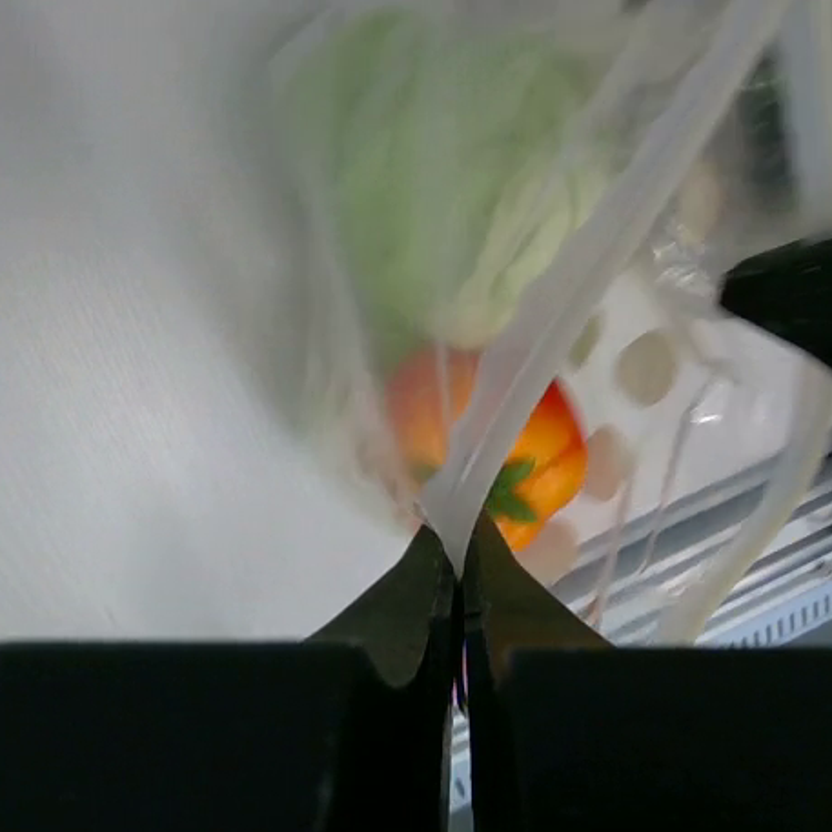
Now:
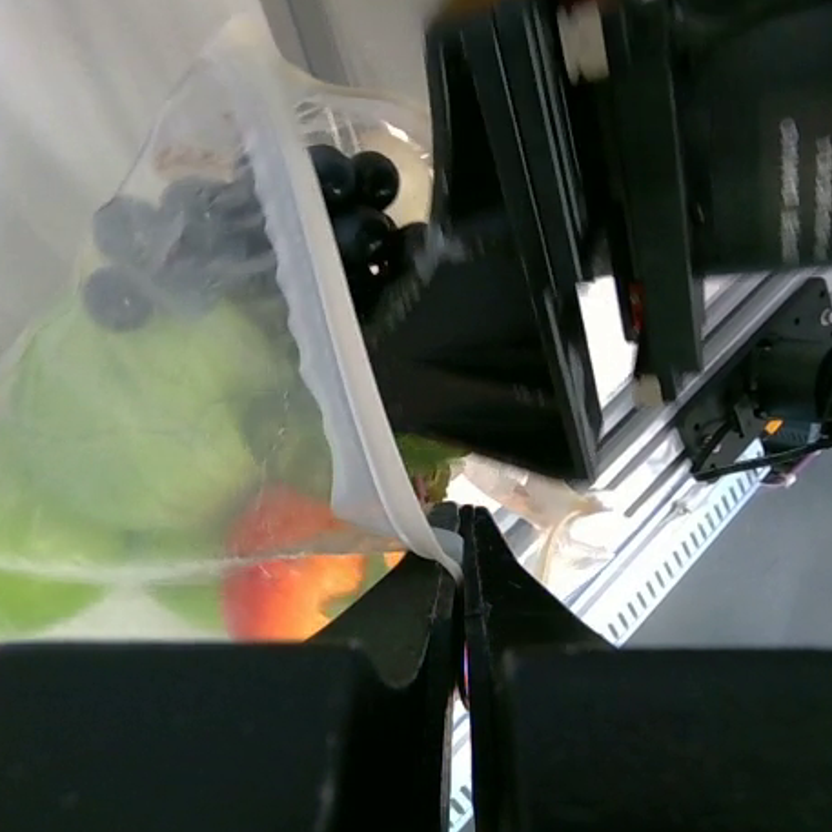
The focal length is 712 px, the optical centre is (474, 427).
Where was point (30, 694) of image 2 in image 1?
on the gripper
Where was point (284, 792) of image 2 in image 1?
on the gripper
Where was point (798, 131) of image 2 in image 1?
moved
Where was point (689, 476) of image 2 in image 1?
out of view
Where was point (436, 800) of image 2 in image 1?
on the gripper
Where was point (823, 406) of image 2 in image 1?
out of view
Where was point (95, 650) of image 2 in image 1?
on the gripper
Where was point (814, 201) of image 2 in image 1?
moved
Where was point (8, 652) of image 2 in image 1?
on the gripper
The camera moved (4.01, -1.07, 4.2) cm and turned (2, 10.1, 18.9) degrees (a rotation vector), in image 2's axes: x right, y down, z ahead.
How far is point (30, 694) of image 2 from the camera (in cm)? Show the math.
Match in image 1: it moves with the camera, so can't triangulate
Estimated depth ≈ 3.2 cm
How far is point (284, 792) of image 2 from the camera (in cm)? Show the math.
Match in image 1: it moves with the camera, so can't triangulate
Estimated depth ≈ 2.9 cm
